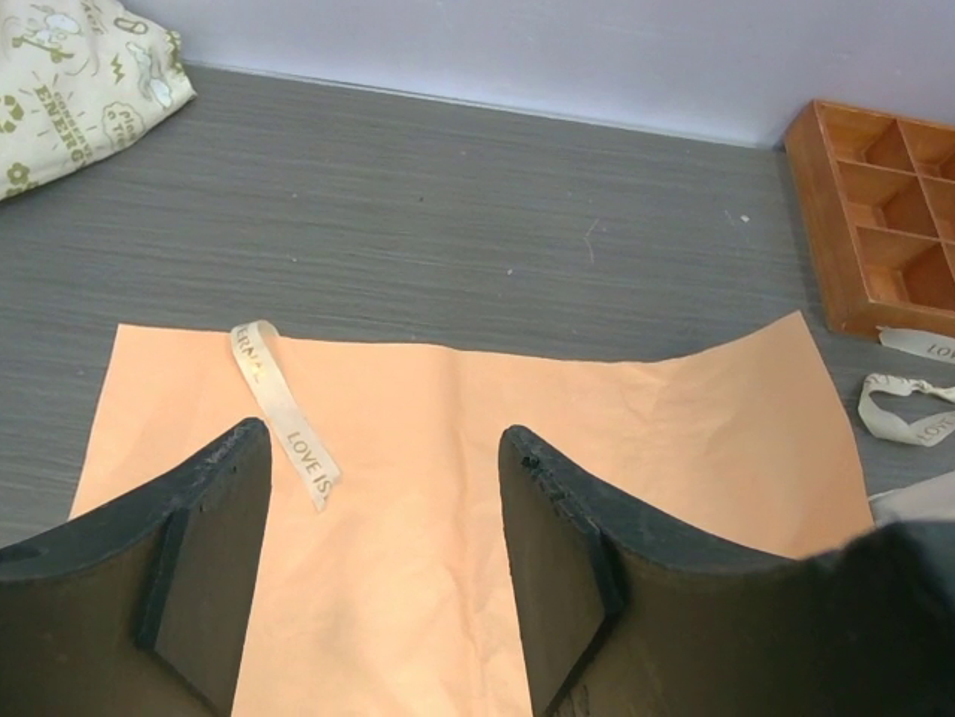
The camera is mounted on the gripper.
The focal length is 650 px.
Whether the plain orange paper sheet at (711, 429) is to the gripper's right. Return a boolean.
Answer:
true
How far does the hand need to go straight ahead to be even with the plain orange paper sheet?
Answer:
The plain orange paper sheet is 191 millimetres ahead.
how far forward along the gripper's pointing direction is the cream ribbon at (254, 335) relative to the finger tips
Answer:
That'd be 237 millimetres.
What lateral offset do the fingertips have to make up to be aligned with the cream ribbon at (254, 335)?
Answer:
About 98 millimetres to the left, I think.
